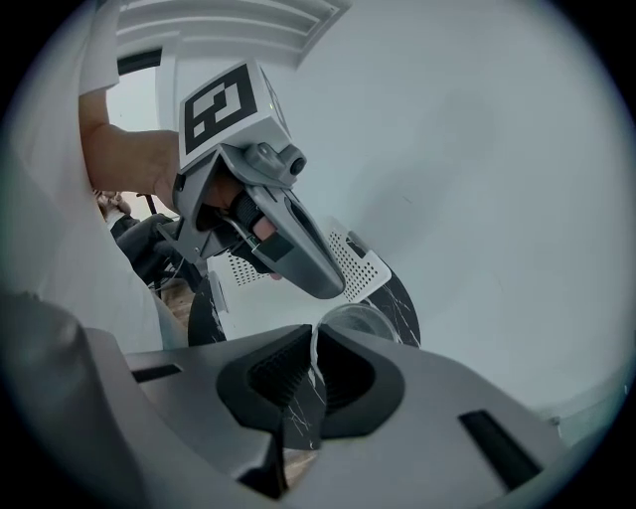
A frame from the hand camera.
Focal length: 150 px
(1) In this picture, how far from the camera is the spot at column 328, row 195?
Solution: About 85.7 cm
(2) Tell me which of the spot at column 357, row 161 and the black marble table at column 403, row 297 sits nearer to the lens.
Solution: The black marble table at column 403, row 297
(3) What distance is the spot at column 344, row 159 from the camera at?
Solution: About 69.2 cm
